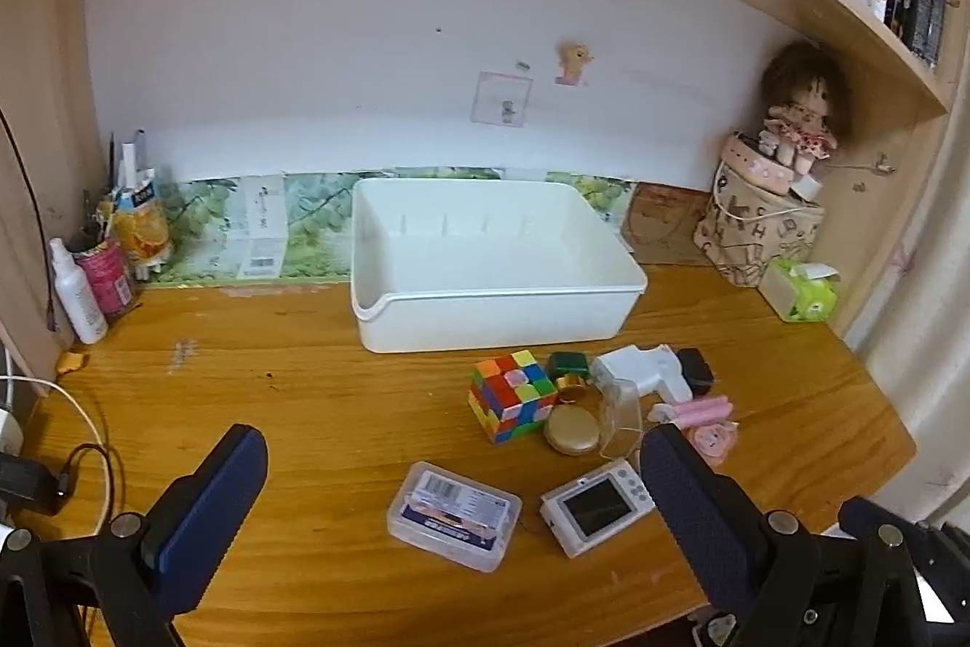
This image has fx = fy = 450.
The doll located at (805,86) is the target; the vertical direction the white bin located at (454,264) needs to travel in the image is up.
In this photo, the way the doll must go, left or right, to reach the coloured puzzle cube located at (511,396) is left.
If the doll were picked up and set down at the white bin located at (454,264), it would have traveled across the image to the left.
